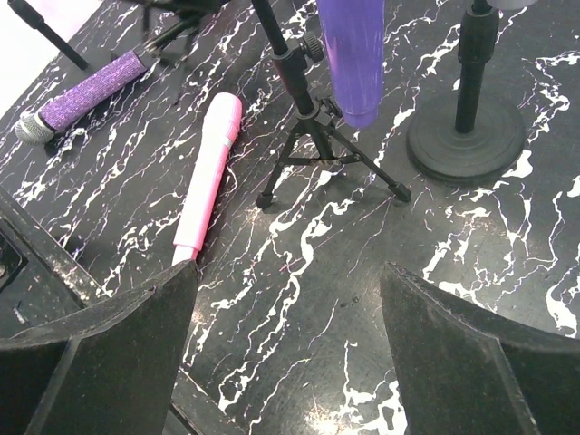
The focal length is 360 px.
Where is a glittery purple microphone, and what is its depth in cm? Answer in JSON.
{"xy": [37, 127], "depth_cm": 57.0}
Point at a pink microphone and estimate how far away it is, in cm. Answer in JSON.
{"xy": [222, 120], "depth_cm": 43.3}
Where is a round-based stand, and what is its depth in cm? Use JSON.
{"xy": [472, 159], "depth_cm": 33.5}
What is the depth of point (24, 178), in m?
0.59
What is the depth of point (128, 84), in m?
0.60
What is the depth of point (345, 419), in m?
0.30
